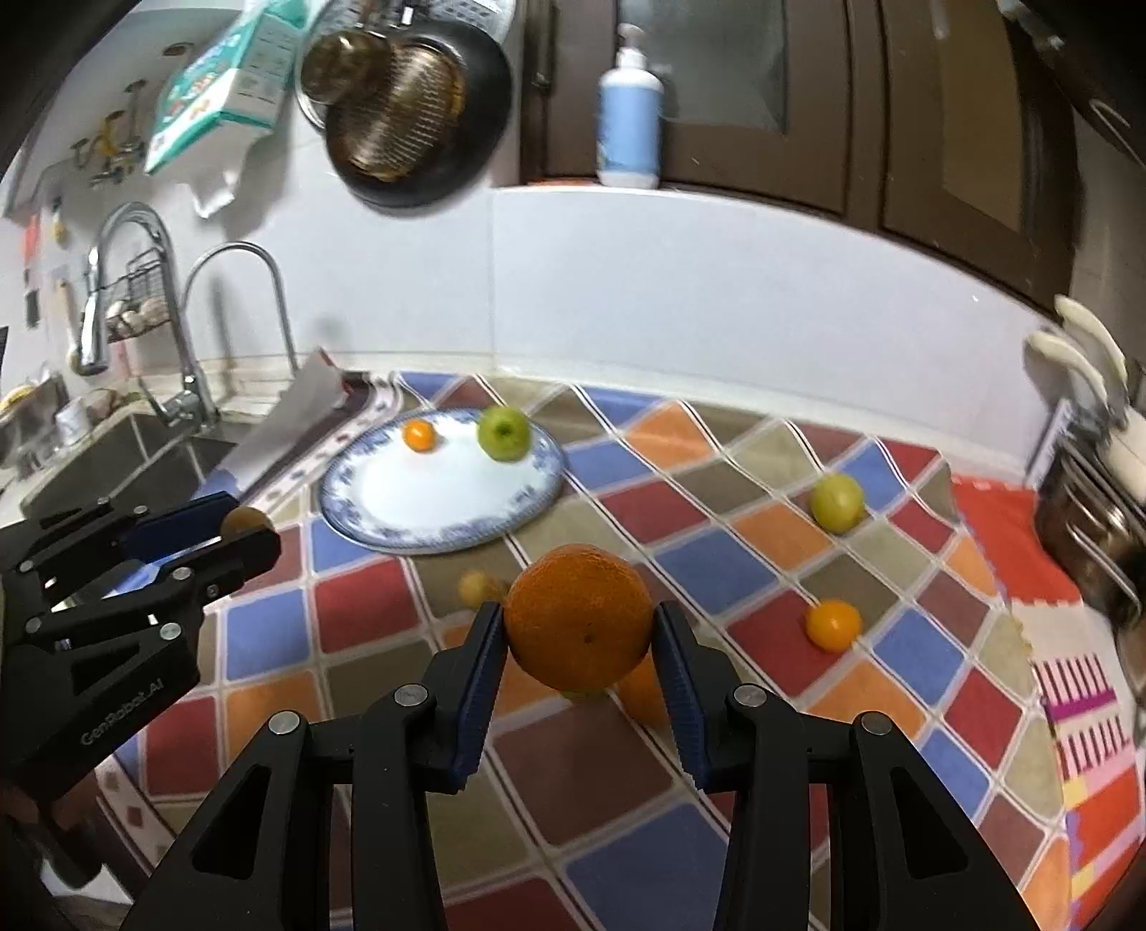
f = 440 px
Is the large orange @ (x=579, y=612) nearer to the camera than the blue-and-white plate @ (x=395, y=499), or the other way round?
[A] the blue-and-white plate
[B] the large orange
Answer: [B]
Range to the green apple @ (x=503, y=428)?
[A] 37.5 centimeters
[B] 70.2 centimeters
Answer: [A]
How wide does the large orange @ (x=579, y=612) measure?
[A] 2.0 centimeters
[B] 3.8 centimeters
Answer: [B]
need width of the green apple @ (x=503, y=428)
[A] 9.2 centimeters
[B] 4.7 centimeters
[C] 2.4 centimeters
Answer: [B]
